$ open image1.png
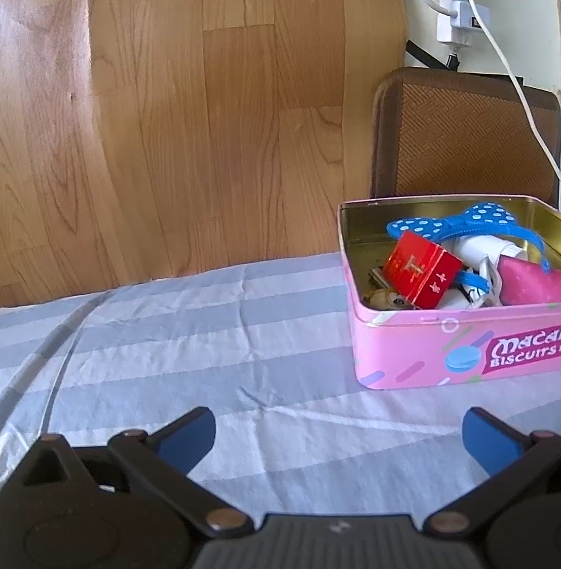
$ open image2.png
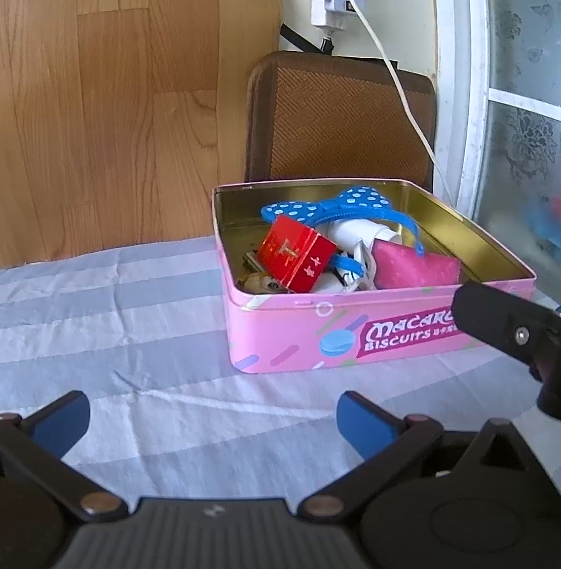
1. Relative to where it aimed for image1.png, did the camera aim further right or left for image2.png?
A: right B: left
A
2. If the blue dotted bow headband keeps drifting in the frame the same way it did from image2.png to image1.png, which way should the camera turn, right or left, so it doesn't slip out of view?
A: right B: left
A
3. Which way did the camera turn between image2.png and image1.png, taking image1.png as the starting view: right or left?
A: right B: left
A
